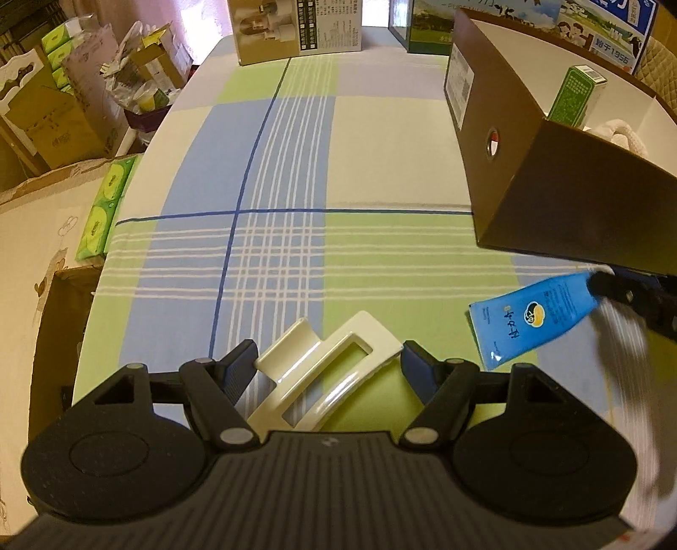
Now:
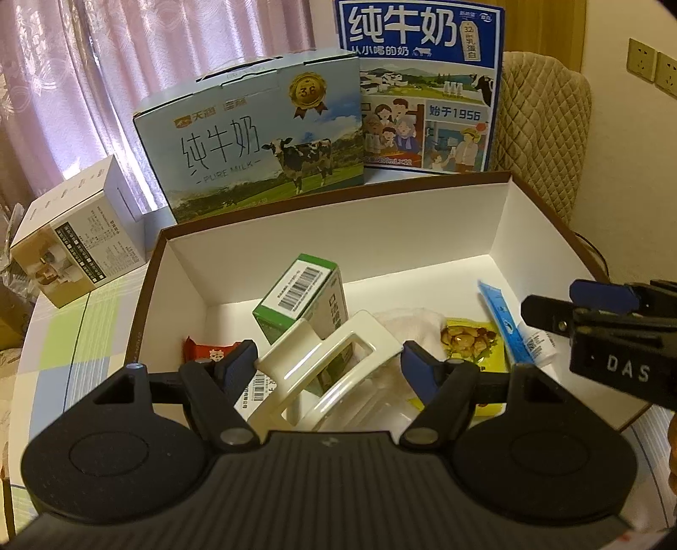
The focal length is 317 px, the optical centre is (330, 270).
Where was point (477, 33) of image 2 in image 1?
[639, 9]
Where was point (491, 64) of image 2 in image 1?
[643, 32]
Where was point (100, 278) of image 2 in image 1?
[310, 47]
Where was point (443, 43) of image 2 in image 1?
[616, 4]
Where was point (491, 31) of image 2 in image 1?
[648, 12]
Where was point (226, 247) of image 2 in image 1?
[496, 42]
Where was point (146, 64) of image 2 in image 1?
out of view
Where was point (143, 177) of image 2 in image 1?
hidden
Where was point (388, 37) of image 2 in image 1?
out of view
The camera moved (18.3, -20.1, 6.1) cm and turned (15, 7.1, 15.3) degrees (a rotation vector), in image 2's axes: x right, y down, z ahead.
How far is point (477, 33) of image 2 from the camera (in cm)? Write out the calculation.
Match in image 1: (639, 9)
Lens distortion: too large to triangulate
Depth by eye: about 29.1 cm
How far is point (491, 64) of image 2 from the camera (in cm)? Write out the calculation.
Match in image 1: (643, 32)
Lens distortion: too large to triangulate
Depth by eye: about 31.7 cm
